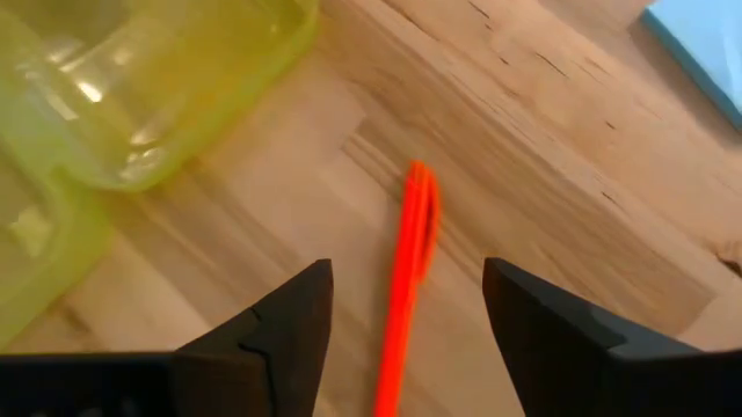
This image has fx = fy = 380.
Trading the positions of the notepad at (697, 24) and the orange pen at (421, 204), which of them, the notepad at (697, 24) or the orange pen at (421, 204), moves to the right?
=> the orange pen
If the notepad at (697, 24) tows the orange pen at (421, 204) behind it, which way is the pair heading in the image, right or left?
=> right
